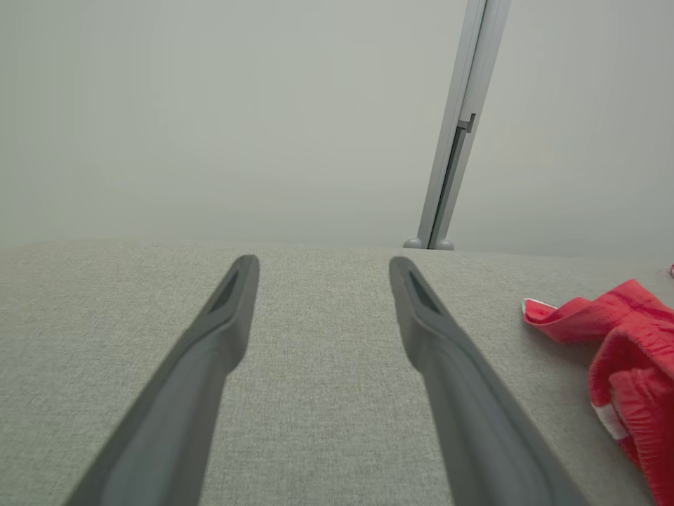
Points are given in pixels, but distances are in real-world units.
The vector from the point at (352, 86) to the point at (166, 313) has a length of 0.50 m.
The point at (632, 133) sits 0.65 m from the camera.
The range from the camera to the point at (578, 49) is 0.58 m.
From where the picture was taken, the point at (241, 180) is about 0.68 m away.
Between the point at (156, 78) and the point at (93, 249), the object deeper in the scene is the point at (156, 78).
In camera coordinates, the point at (352, 86) has a depth of 0.60 m.
The estimated depth of the point at (166, 313) from the camera is 0.29 m.
